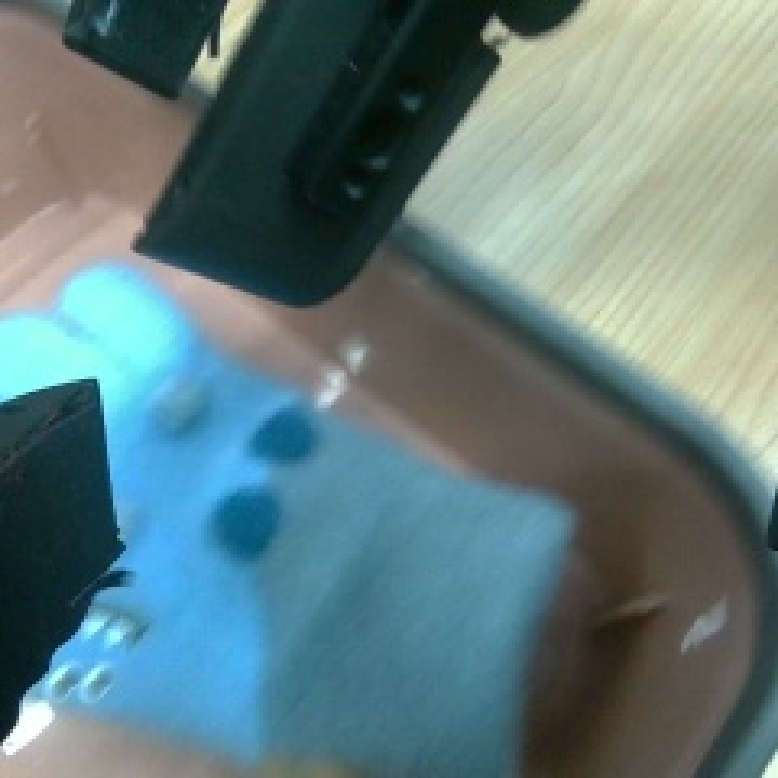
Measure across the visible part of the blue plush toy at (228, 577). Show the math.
Actual span ≈ 7.0 cm
Opposite edges: (145, 728), (320, 413)
Apparent span = √((320 - 145)² + (728 - 413)²) = 360 px
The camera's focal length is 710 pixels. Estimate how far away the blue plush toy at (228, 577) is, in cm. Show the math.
Distance = focal length · actual span / apparent span = 710 · 7.0 / 360 = 13.8 cm
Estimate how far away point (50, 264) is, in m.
0.25
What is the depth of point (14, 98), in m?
0.22
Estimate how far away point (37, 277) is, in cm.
25.1
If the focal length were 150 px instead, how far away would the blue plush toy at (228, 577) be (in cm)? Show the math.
Distance = focal length · actual span / apparent span = 150 · 7.0 / 360 = 2.9 cm
